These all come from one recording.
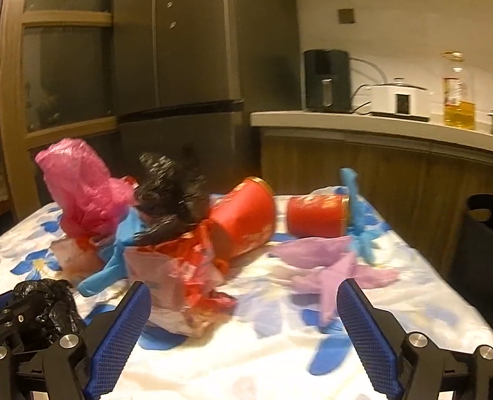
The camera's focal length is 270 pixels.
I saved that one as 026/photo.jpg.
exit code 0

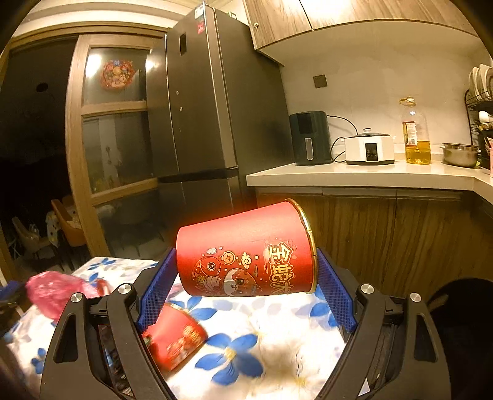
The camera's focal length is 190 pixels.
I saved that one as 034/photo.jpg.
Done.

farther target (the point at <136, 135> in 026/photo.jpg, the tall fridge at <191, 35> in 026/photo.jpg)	point at <136, 135> in 026/photo.jpg
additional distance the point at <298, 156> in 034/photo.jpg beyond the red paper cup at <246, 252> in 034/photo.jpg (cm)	90
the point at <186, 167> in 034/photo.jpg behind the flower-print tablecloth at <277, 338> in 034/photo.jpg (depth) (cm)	72
